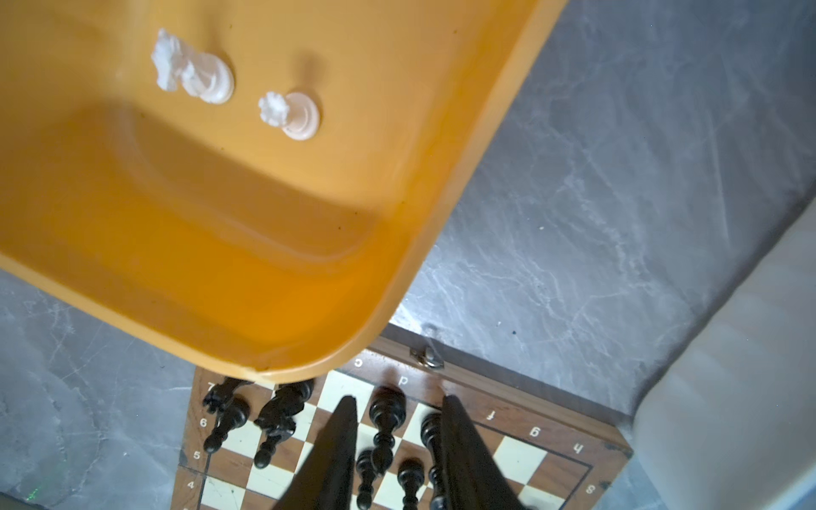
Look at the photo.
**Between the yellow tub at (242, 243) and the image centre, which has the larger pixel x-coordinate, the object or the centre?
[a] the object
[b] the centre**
[b] the centre

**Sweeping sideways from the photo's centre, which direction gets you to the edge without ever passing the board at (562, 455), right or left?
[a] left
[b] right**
[a] left

